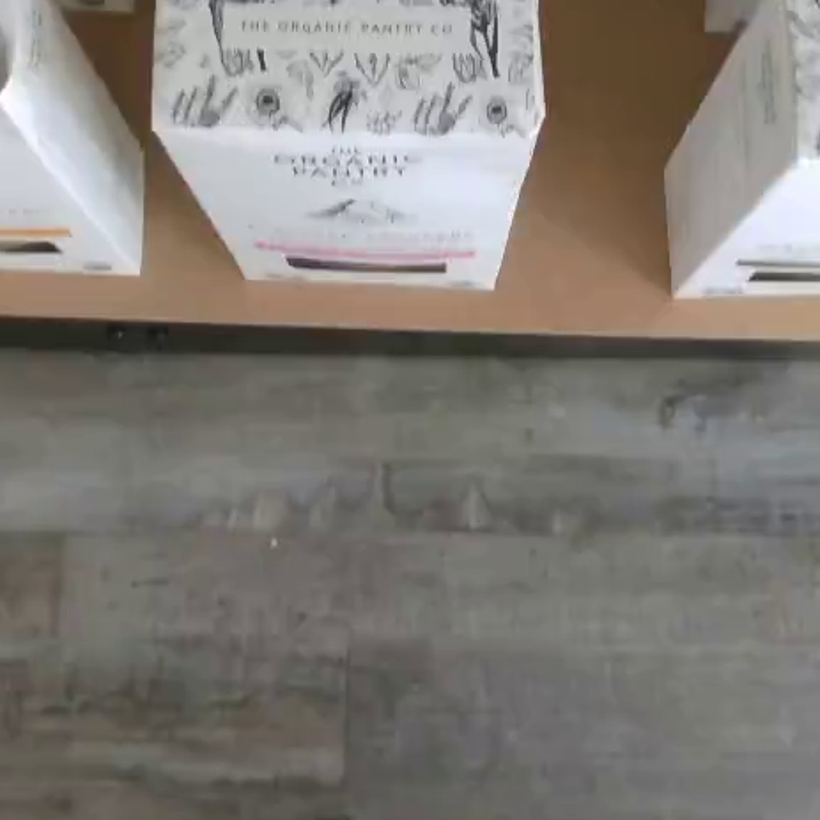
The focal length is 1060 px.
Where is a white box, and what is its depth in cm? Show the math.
Position in the image: (349, 124)
Edge pixels: (160, 135), (537, 135)
Span in pixels = 537 − 160 = 377 px
Real span ≈ 11.9 cm
Depth = focal length × real span ÷ span in pixels = 1060 × 11.9 ÷ 377 = 33.5 cm
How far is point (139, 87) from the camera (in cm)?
52.1
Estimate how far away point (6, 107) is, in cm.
34.3
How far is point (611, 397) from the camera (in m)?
0.581
